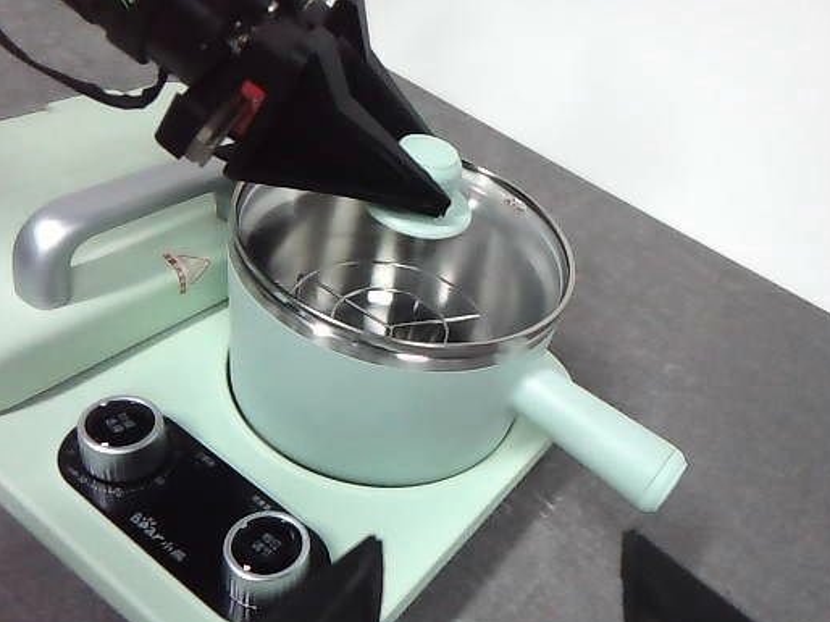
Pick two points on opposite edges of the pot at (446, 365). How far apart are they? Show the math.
Real size ≈ 15.7 cm
Opposite edges: (445, 475), (474, 166)
Size in the image = √((474 - 445)² + (475 - 166)²) = 310 px
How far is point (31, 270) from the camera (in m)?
0.31
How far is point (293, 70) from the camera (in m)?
0.26
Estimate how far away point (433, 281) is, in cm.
39.8
